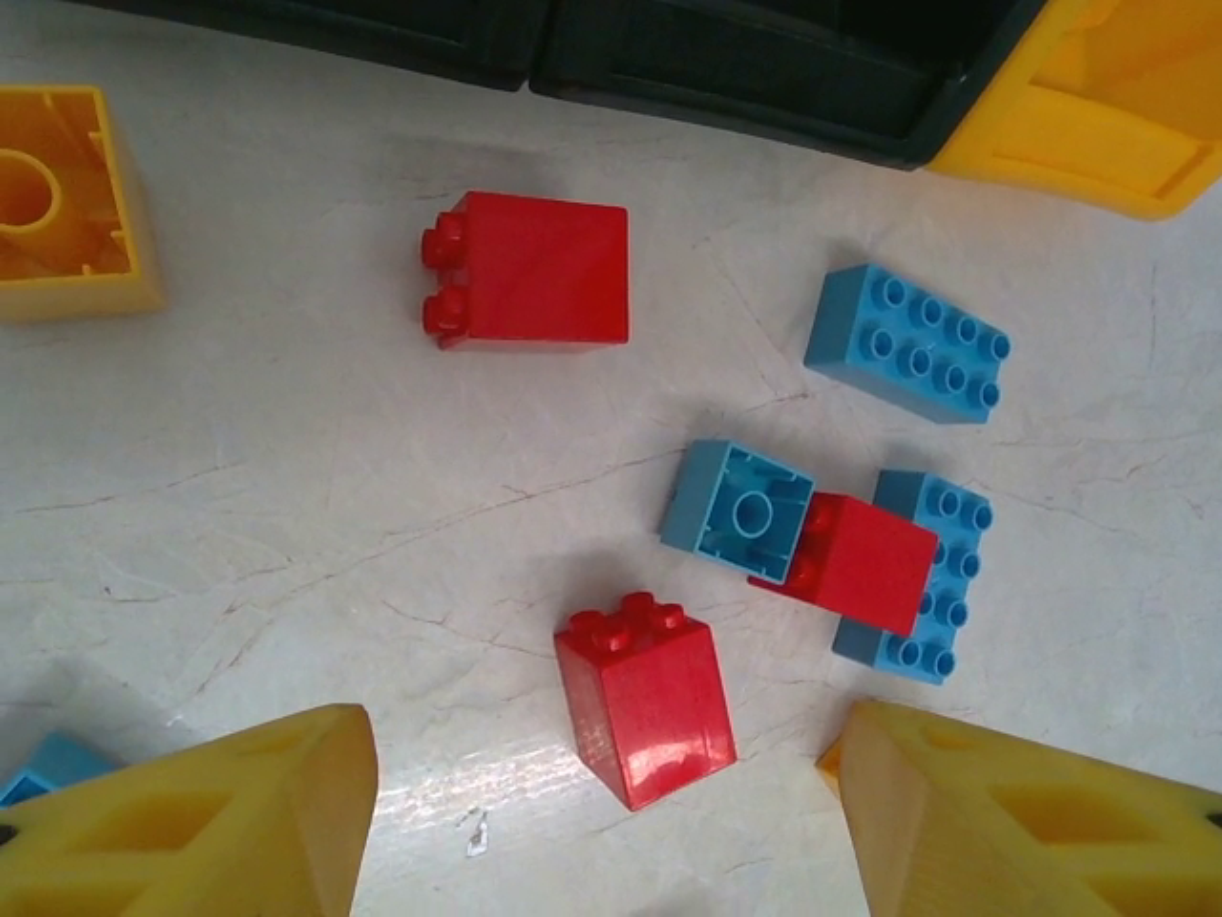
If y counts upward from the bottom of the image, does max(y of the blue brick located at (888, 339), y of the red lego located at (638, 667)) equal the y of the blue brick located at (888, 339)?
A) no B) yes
B)

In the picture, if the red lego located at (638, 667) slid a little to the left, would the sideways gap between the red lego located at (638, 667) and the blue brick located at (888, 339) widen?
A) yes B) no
A)

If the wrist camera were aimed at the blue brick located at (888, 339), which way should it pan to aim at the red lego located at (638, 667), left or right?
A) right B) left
B)

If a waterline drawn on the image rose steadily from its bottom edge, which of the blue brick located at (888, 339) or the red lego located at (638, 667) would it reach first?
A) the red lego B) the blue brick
A)

